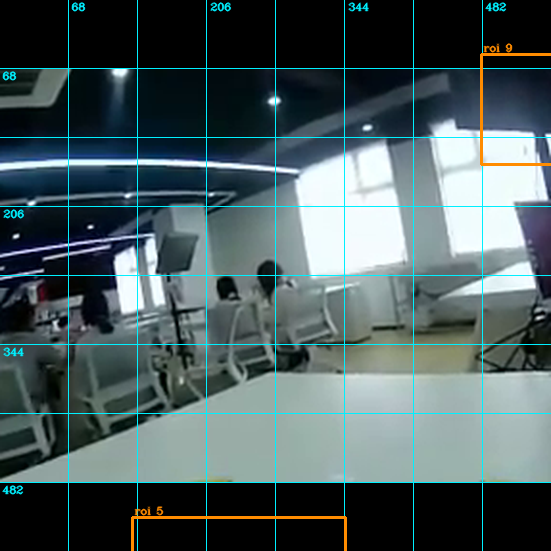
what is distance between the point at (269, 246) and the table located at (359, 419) 5.58 metres.
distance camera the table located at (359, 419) 0.69 metres.
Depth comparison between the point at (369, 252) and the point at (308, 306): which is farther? The point at (369, 252).
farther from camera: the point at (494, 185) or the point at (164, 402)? The point at (494, 185).
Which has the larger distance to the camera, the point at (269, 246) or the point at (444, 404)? The point at (269, 246).
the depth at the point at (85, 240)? 6.32 metres.
